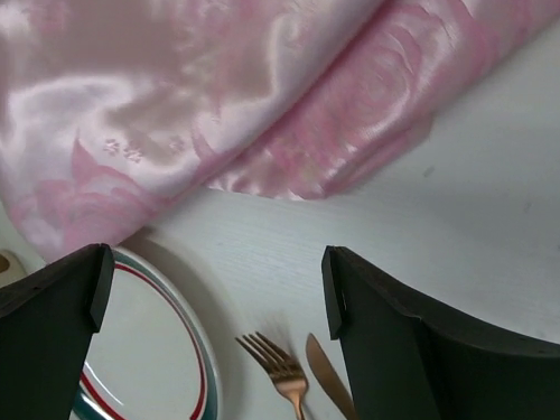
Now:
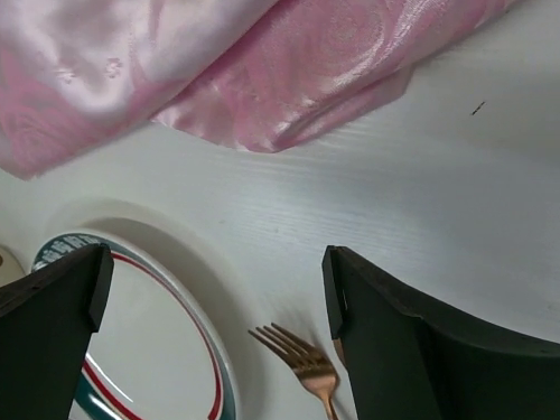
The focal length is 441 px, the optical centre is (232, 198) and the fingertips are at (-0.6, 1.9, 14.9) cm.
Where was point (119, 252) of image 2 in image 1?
[123, 262]
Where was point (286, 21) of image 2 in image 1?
[325, 93]
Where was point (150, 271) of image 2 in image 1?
[149, 279]
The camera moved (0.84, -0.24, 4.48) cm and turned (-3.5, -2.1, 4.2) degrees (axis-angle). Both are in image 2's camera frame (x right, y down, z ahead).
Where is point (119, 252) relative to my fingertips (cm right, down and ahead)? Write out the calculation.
Match in image 1: (123, 262)
Lens distortion: small
Corrected for the turn = (123, 262) rotated by (3.5, 2.1, -4.2) degrees = (145, 241)
Shift in x = 145 - 119 = 26 px
Pixels from centre = 145 - 232 = -87 px
Depth = (focal length · move right - pixels from centre · move ahead) / shift = (441 · 0.84 - (-87) · 4.48) / 26 = (370.44 - (-389.76)) / 26 = 760.2 / 26 = 29.2 cm
Right of the camera = (x - centre x) · depth / focal length = (119 - 232) · 29.2 / 441 = -7.5 cm
Down from the camera = (y - centre y) · depth / focal length = (252 - 198) · 29.2 / 441 = 3.6 cm
From the fingertips = (right, down, depth) - fingertips = (-7.5, 3.6, 29.2) - (-0.6, 1.9, 14.9) = (-6.9, 1.7, 14.3) cm
Between the fingers? no
